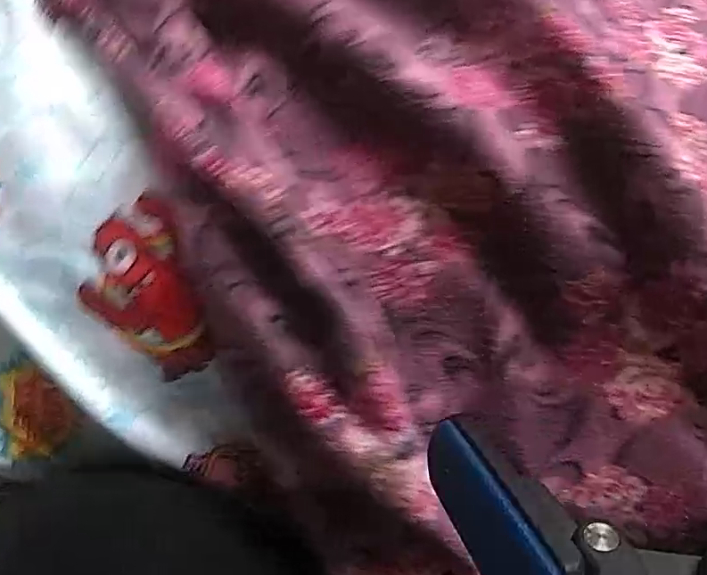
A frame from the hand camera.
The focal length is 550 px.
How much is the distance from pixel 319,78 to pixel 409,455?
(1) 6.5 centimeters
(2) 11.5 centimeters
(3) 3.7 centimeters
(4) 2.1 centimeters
(2)
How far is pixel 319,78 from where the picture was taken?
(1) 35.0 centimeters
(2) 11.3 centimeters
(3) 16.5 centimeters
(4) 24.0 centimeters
(3)
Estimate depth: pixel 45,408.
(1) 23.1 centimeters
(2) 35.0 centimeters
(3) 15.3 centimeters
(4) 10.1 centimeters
(3)
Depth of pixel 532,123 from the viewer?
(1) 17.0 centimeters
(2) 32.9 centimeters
(1)
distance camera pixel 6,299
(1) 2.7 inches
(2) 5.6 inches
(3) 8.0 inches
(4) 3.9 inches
(2)
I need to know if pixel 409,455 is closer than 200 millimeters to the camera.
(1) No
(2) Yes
(2)
